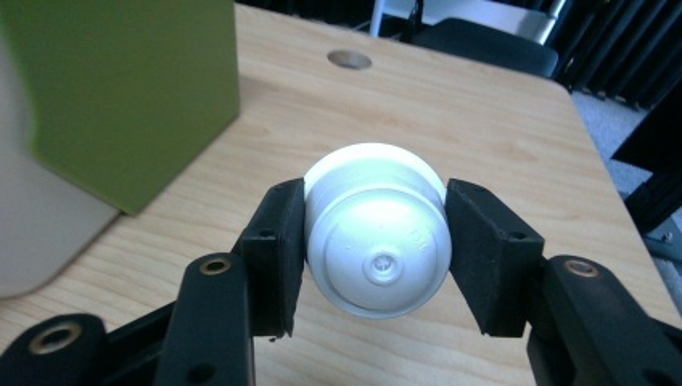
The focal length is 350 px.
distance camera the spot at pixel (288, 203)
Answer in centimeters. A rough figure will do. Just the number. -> 9
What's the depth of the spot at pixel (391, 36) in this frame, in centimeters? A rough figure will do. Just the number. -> 192
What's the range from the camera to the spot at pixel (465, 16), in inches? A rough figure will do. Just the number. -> 60
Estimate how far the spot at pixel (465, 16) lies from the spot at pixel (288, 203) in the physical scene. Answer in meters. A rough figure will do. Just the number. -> 1.72
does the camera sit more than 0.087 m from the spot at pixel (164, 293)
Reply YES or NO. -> YES.
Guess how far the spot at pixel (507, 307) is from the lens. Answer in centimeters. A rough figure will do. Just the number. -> 7
